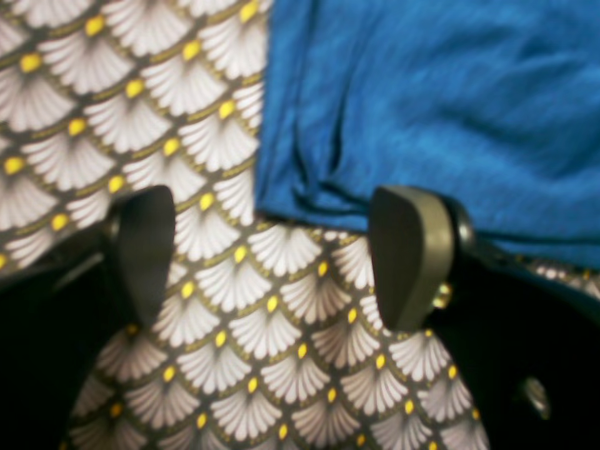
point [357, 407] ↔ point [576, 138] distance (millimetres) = 167
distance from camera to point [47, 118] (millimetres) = 131
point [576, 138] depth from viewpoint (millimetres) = 171
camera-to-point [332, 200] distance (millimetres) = 154
